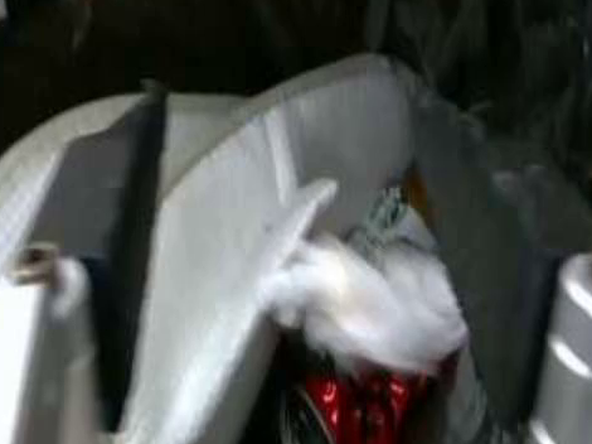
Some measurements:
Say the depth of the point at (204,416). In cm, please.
Looks like 24.4 centimeters.

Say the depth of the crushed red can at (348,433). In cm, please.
Looks like 30.0 centimeters.

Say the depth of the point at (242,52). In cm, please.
Looks like 29.6 centimeters.

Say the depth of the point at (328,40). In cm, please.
Looks like 29.1 centimeters.

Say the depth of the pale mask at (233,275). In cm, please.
Looks like 26.3 centimeters.

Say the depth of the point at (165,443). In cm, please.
Looks like 23.9 centimeters.

